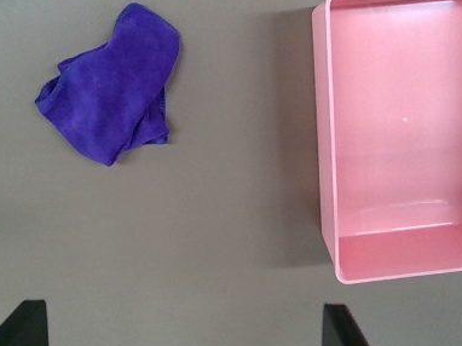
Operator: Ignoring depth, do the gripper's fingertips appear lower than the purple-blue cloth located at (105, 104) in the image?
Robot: Yes.
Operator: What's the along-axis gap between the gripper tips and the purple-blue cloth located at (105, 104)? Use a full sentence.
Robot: Depth-wise, along the approach, the purple-blue cloth located at (105, 104) lies in front of the fingers by 38.6 centimeters.
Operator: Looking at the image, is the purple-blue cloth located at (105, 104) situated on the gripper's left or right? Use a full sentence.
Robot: To grasp the purple-blue cloth located at (105, 104), the jaws have to slide left.
